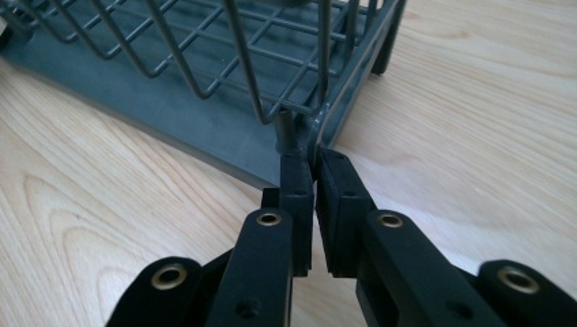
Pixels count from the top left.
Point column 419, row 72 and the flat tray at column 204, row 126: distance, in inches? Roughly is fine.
5
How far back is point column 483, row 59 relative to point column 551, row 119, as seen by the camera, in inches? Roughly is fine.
1
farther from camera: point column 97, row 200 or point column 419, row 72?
point column 419, row 72
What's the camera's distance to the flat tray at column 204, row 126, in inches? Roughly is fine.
5
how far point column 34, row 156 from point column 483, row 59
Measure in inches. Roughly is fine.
10
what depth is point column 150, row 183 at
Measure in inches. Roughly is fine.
6
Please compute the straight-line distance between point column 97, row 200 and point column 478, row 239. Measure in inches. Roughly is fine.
7
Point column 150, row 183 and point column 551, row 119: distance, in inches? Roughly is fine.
8
